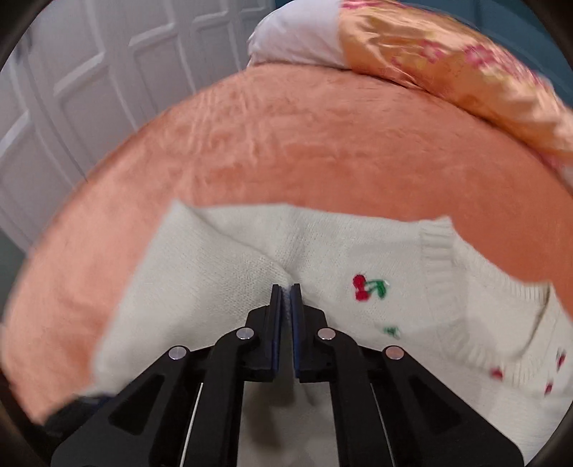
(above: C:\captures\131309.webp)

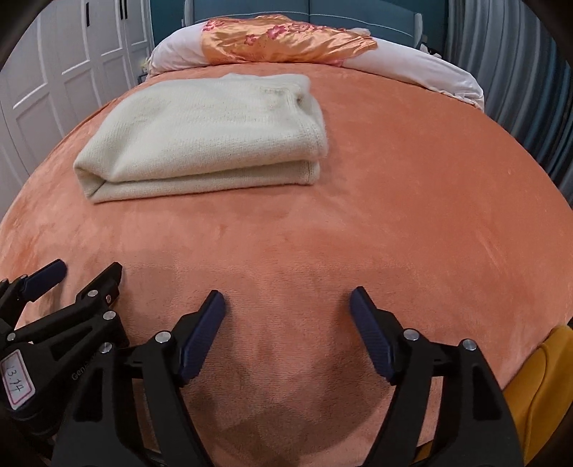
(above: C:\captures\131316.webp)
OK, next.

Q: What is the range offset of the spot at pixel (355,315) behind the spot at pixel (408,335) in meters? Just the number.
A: 0.031
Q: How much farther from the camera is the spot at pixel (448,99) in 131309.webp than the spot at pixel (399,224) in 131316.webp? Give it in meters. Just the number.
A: 0.166
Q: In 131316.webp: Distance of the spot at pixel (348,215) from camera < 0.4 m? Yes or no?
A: Yes.
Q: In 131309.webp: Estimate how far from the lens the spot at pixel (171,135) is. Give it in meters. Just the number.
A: 0.290
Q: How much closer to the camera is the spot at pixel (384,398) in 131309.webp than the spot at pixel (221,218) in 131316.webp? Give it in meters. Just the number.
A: 0.096
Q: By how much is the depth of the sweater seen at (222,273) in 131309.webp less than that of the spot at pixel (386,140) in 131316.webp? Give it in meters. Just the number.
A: 0.114
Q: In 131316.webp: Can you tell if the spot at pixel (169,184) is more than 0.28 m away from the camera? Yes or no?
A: No.
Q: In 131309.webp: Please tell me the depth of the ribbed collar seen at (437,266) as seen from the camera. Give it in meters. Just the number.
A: 0.118
